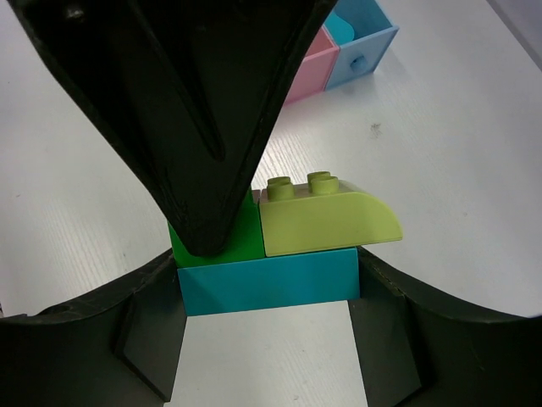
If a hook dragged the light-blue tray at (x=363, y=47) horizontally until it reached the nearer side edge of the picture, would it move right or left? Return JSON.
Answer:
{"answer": "right"}
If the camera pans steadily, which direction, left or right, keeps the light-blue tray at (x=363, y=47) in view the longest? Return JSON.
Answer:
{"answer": "right"}
